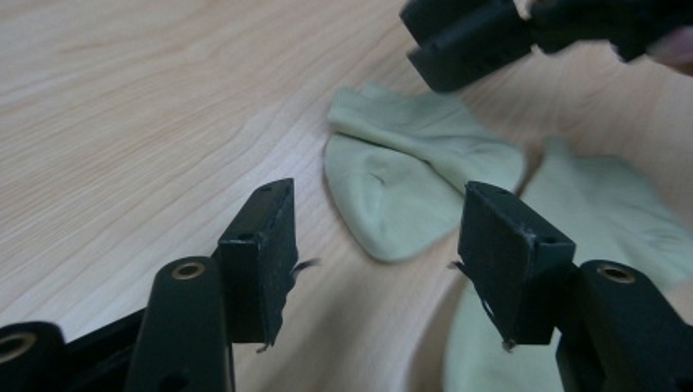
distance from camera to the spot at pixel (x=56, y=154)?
150 millimeters
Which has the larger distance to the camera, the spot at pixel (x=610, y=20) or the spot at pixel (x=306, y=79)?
the spot at pixel (x=306, y=79)
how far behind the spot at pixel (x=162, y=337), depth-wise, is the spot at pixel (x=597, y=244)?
123 millimeters
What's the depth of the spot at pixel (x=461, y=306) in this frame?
147 millimeters
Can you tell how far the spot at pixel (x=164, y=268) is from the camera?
70 millimeters
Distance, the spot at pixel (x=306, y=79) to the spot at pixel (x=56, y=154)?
123 millimeters
